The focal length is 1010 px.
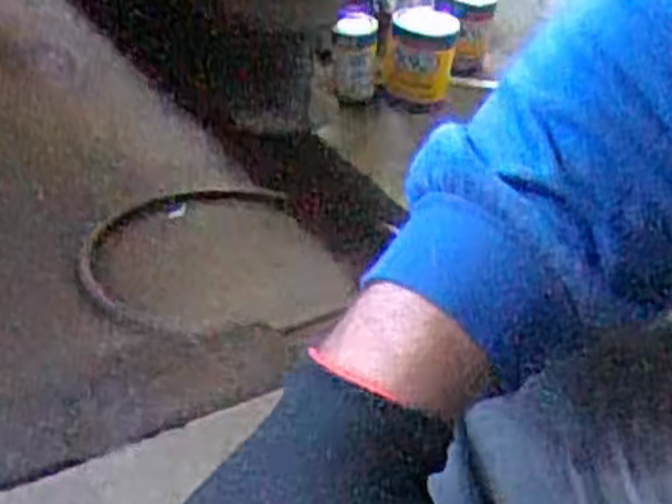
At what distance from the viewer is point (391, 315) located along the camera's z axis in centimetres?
31.1

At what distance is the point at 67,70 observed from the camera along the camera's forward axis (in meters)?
1.711

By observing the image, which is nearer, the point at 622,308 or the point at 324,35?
the point at 622,308

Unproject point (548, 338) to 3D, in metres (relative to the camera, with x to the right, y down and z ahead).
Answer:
(0.084, 0.034, 0.398)

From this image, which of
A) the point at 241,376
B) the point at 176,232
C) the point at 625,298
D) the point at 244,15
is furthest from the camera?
the point at 176,232

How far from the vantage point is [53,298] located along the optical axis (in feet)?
3.891

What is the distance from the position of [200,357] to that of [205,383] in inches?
1.16

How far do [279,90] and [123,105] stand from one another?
274 mm

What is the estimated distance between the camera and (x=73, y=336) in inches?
47.24

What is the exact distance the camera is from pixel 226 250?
5.088ft

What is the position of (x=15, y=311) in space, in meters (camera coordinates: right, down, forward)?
(-0.368, 0.067, 1.182)

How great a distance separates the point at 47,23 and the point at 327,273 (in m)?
0.614

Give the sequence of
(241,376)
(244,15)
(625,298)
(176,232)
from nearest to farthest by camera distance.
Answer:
(625,298) < (241,376) < (244,15) < (176,232)

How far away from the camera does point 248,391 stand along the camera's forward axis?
3.804ft

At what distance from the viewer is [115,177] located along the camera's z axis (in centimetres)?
162.2

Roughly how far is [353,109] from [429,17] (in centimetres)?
19.3

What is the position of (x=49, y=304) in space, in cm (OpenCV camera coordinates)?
(-33.1, 6.1, 118.5)

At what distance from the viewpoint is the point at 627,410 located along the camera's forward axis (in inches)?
15.95

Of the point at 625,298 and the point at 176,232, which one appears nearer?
the point at 625,298

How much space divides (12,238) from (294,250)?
48.6 centimetres

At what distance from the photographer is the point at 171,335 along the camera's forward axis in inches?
49.39

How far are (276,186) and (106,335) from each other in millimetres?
430

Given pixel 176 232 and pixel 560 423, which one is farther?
pixel 176 232
